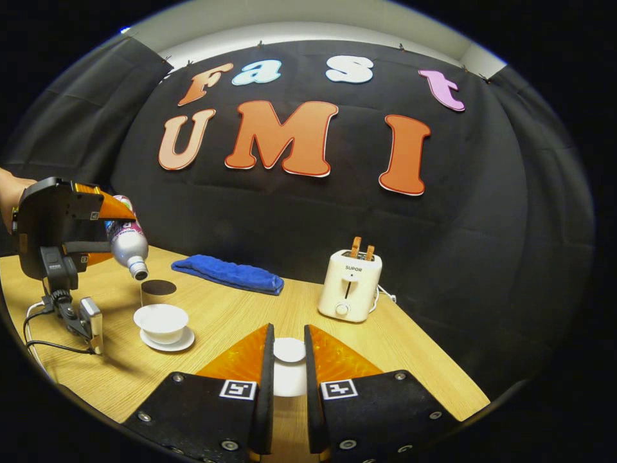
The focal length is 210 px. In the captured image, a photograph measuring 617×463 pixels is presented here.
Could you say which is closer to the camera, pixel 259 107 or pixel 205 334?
pixel 205 334

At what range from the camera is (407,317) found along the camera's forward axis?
43.4 cm

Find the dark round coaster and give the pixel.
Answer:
[159, 287]

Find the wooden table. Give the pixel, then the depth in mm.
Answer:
(220, 321), 339 mm

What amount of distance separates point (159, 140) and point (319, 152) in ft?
2.39

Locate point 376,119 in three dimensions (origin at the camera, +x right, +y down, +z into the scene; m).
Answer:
(0.218, -0.388, 0.515)

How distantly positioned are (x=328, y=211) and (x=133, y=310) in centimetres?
57.4

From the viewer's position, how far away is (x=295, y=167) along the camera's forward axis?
58.7 cm

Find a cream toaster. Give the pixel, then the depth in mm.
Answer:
[349, 285], 402 mm

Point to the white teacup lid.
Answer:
(289, 350)

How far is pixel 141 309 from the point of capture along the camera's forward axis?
0.677ft

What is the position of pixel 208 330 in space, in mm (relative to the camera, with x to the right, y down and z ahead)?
(-176, 203, 296)

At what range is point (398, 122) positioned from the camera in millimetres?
501

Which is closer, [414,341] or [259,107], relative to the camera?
[414,341]

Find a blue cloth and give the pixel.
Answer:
[229, 272]

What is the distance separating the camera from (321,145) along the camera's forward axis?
0.56m

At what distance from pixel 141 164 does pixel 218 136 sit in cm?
46.2

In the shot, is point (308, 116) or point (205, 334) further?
point (308, 116)

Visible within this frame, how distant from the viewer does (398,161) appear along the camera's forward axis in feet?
1.71

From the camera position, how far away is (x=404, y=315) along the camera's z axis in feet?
1.47

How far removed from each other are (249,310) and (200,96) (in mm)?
983

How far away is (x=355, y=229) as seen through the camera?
589 mm
